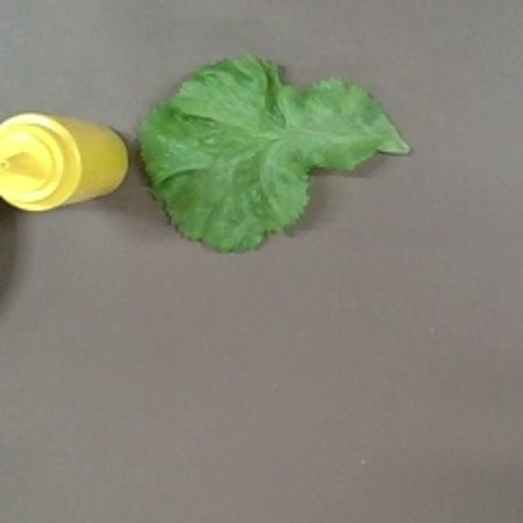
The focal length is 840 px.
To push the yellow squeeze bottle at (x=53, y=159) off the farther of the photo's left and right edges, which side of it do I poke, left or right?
left
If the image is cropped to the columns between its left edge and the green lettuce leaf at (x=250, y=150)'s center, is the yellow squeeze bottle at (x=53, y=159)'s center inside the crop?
yes
